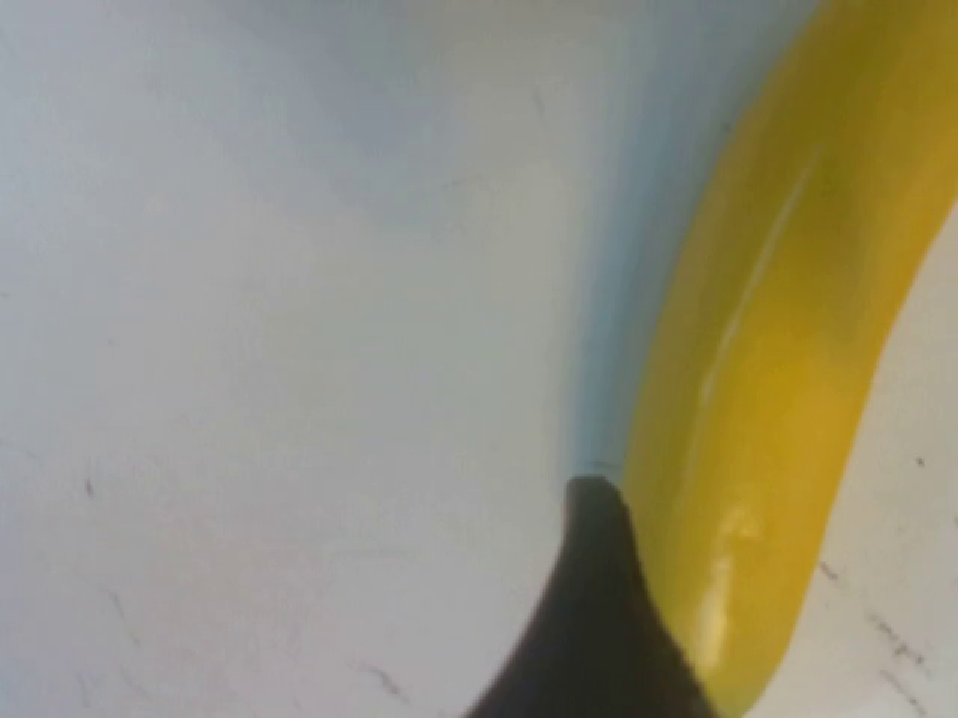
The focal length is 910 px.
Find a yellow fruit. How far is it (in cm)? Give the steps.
Position in the image: (830, 195)
Edges: (667, 293), (873, 370)
Apparent size = sqrt((873 - 667)^2 + (370 - 293)^2) = 220 px
Physical size ≈ 3.9 cm
Distance = focal length * physical size / apparent size = 910 * 3.9 / 220 = 16.1 cm
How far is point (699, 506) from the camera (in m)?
0.160
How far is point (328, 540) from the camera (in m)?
0.200
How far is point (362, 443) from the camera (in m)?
0.197
